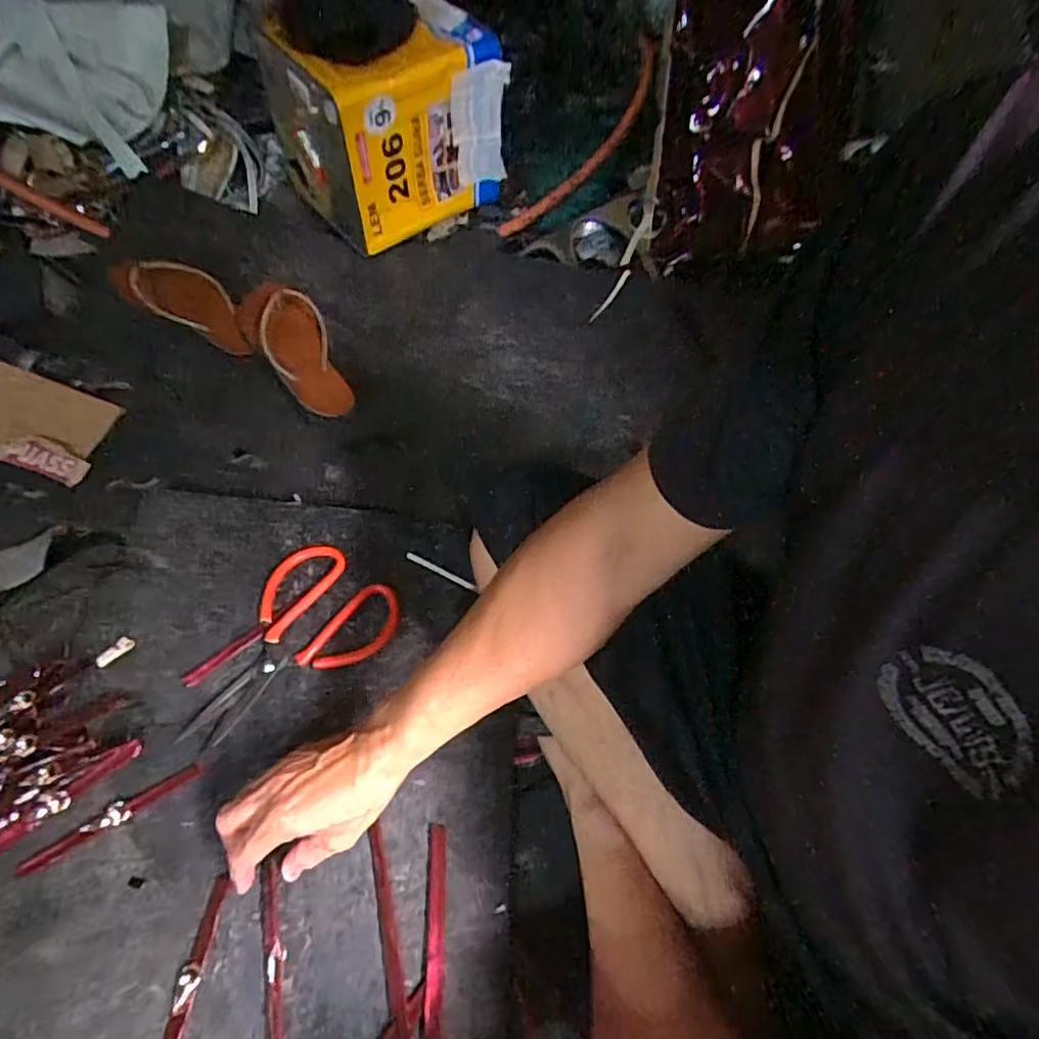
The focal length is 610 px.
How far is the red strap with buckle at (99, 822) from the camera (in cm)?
50.1
